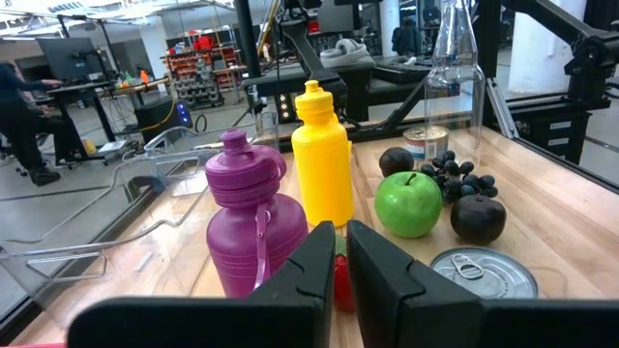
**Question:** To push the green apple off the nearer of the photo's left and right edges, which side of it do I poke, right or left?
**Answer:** left

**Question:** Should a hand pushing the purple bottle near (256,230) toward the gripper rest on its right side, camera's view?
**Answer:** no

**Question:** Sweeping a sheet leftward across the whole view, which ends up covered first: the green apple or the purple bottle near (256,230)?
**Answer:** the green apple

